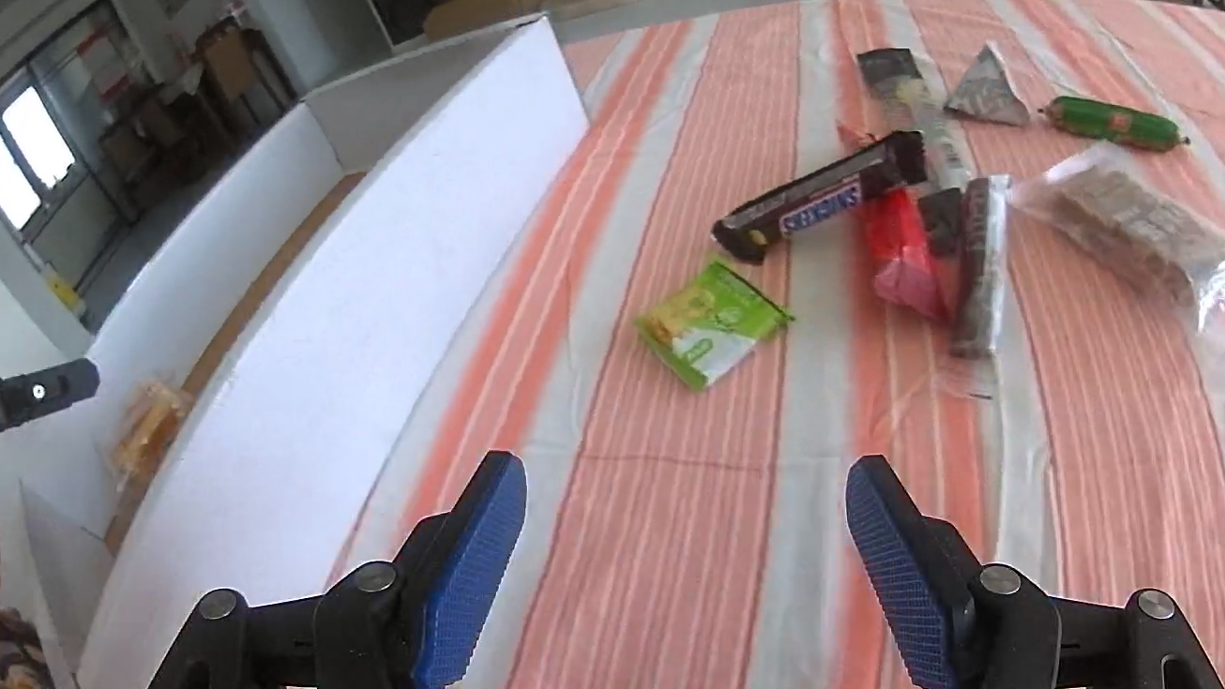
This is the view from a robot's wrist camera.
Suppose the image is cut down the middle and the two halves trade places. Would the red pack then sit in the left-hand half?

Yes

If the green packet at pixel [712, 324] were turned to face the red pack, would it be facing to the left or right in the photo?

Right

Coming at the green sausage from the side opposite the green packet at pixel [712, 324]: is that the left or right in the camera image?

Right

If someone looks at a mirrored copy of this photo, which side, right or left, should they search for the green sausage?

Left

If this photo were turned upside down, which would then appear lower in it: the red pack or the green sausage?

The green sausage

